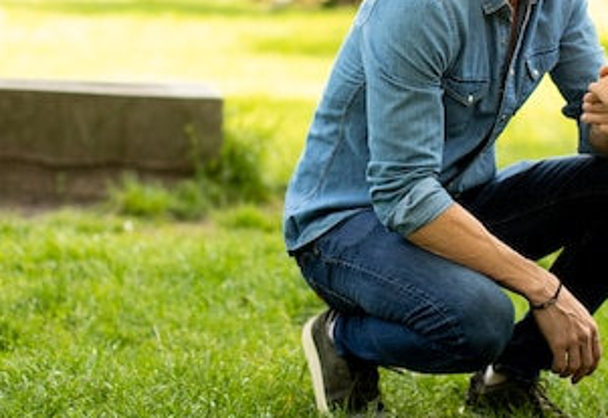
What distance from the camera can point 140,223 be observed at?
19.2ft

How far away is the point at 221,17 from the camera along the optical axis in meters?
17.7

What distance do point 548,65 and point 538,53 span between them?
0.27ft

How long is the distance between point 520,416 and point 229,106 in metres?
6.10

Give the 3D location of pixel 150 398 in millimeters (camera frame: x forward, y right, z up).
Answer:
(3435, -422, -521)

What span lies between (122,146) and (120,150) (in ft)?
0.08

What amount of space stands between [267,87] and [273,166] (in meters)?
3.78

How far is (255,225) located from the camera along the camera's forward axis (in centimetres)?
588

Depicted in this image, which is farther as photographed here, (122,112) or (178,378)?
(122,112)

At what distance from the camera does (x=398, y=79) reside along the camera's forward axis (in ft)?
9.84

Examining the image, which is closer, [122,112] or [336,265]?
[336,265]

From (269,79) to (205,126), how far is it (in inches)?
201

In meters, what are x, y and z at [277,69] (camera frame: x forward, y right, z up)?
(12.08, -0.26, 1.38)

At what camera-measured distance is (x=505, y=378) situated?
3.45 metres

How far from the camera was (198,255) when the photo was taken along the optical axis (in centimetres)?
501

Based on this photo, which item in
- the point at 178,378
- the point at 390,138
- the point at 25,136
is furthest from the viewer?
the point at 25,136

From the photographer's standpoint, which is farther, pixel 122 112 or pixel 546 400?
pixel 122 112

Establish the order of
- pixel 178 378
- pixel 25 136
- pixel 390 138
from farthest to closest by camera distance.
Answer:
pixel 25 136, pixel 178 378, pixel 390 138

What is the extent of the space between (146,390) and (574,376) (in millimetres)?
1196

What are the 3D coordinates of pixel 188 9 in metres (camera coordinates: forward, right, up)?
(18.86, -1.77, 3.08)

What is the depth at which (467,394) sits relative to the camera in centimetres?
360

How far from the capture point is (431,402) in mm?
3619

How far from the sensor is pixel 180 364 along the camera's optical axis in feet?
12.2
